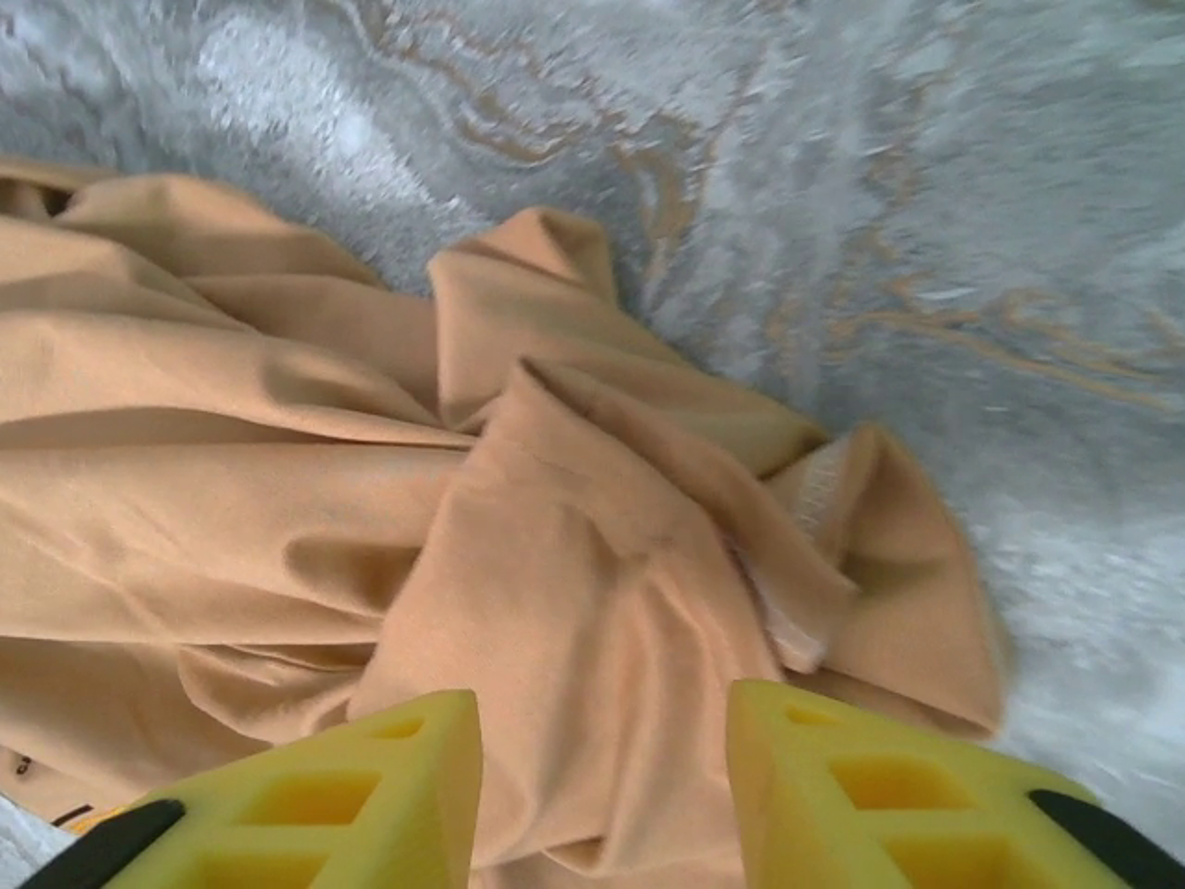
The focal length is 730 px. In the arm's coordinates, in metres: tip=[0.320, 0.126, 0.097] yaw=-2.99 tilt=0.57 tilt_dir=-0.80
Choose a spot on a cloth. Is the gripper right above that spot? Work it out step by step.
Cloth: pixel (310, 499)
Where the gripper would land: (681, 642)
Offset right in the picture ≈ -0.069 m
Offset up in the picture ≈ 0.027 m
Picture right, in the arm's axes = (cos(yaw), sin(yaw)) = (cos(-2.99), sin(-2.99)) = (-0.989, -0.151)
Picture up, in the arm's axes = (-sin(yaw), cos(yaw)) = (0.151, -0.989)
Move = offset right * picture right + offset up * picture up = -0.069 * (-0.989, -0.151) + 0.027 * (0.151, -0.989) = (0.072, -0.016) m
New position = tip + move = (0.320, 0.126) + (0.072, -0.016) = (0.392, 0.110) m
Length of the move = sqrt(0.072^2 + (-0.016)^2) = 0.074 m
Lined up (within 0.02 m)? 0.074 >= 0.02, so no
